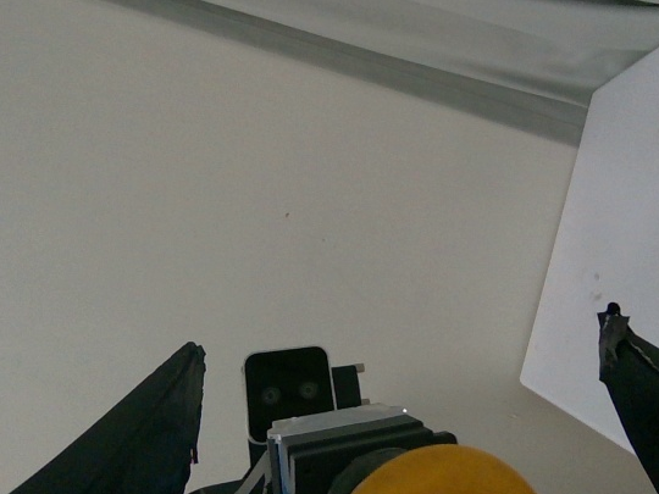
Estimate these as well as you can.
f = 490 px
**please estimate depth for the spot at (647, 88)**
61.4 cm

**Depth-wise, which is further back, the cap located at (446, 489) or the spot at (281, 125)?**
the spot at (281, 125)

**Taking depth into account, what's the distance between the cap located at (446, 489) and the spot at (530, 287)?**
78.8 cm

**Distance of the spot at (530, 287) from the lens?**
78.9 cm

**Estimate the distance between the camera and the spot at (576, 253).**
69.6 cm

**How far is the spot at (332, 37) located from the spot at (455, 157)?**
26.9 cm

